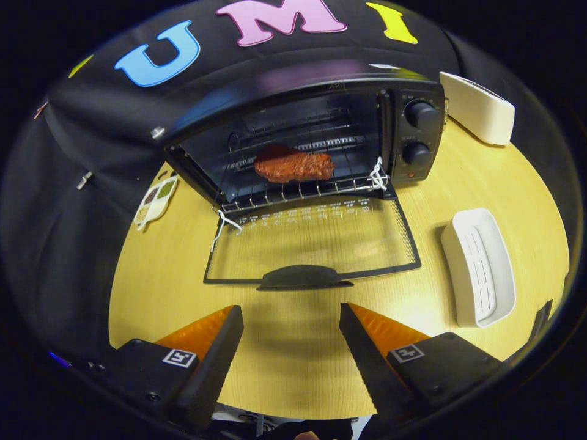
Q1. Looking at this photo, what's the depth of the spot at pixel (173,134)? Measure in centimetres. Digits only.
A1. 17.2

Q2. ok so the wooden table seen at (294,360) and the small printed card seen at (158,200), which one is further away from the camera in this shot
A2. small printed card

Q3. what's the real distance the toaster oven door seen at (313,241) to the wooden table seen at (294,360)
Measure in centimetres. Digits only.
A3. 17.7

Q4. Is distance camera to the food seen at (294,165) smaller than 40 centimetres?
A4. Yep

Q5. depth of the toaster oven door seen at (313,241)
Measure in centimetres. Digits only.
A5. 25.7

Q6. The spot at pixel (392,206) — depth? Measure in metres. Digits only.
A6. 0.247

